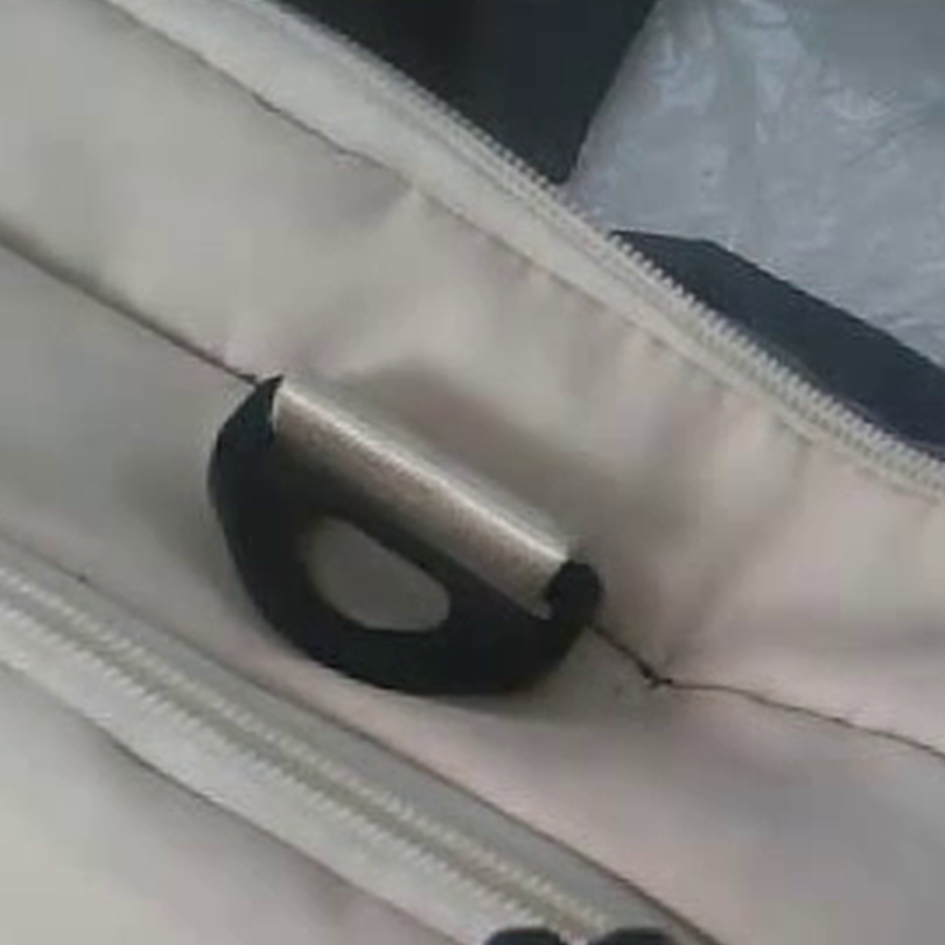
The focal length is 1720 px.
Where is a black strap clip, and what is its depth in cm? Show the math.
Pixel: (390, 537)
Edge pixels: (212, 458), (557, 665)
Apparent span = sqrt((557 - 212)^2 + (665 - 458)^2) = 402 px
Real span: about 4.6 cm
Distance = focal length * real span / apparent span = 1720 * 4.6 / 402 = 19.7 cm
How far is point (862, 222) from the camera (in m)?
0.423
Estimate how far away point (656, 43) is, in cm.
43.7
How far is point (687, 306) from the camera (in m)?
0.204
